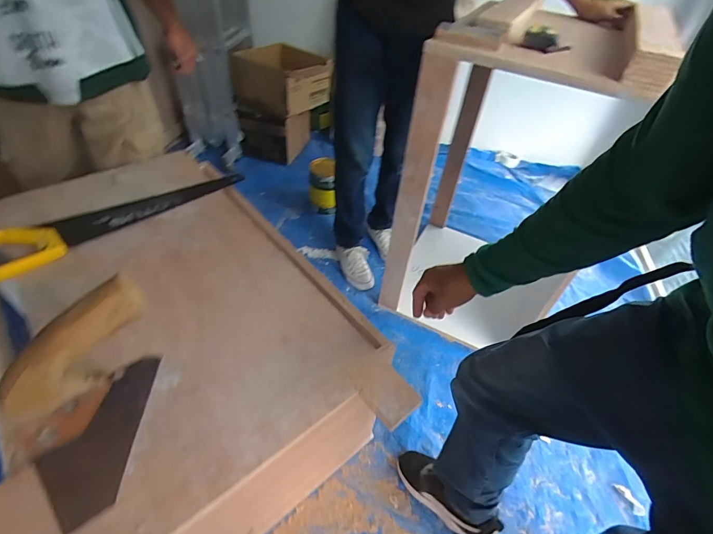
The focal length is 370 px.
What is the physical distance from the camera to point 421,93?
0.834 metres

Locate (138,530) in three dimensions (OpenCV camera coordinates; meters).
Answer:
(-0.272, 0.328, 0.460)

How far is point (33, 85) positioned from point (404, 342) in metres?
1.186

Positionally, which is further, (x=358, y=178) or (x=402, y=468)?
(x=358, y=178)

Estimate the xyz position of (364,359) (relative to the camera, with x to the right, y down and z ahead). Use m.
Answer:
(0.015, 0.162, 0.647)

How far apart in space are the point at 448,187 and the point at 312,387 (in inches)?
49.30

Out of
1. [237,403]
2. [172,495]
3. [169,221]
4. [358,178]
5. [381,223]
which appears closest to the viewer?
[172,495]

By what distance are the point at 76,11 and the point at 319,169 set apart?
103.6cm

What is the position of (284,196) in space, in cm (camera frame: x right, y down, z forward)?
(-34.7, -33.9, 178.7)

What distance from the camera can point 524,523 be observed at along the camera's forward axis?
3.103 ft

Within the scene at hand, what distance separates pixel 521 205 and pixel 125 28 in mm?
1803

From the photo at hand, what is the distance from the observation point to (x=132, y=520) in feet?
1.527

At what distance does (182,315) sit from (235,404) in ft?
0.675

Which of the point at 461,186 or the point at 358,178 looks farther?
the point at 461,186

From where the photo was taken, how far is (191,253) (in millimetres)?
805

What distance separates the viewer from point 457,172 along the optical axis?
159.5 cm

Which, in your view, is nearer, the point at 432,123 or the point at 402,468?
the point at 432,123

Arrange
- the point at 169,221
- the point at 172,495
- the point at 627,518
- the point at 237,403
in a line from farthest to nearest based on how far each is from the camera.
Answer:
the point at 627,518, the point at 169,221, the point at 237,403, the point at 172,495

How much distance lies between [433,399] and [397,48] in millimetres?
1052

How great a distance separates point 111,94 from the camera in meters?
0.830

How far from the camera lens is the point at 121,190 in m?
0.917

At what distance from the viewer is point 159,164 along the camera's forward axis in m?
0.974

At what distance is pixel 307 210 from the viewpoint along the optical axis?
1.775 metres
